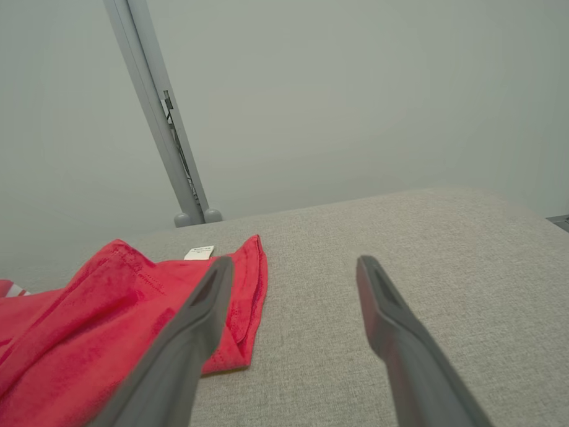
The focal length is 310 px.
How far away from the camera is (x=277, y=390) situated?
0.585 ft

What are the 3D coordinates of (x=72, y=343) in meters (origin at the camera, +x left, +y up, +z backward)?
(0.144, -0.088, -0.201)

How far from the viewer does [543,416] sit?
5.73 inches

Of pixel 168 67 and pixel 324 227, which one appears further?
pixel 168 67

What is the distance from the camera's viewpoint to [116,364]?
0.193m

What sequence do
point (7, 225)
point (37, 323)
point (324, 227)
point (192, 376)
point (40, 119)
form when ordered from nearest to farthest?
point (192, 376)
point (37, 323)
point (324, 227)
point (40, 119)
point (7, 225)

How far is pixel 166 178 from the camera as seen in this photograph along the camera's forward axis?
0.690 metres

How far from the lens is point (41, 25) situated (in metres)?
0.544

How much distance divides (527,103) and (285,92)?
0.523m

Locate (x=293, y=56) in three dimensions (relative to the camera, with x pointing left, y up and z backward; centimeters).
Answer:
(-1.8, 29.3, -59.3)

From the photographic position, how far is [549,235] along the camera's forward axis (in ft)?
0.946

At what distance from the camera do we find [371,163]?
0.700m

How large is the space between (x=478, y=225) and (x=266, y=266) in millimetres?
224

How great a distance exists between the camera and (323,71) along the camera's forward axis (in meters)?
0.607

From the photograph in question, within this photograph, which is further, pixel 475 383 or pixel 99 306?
pixel 99 306

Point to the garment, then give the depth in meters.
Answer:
(79, 324), 0.214 meters

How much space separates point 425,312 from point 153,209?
25.73 inches

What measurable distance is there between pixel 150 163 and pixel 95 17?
10.46 inches
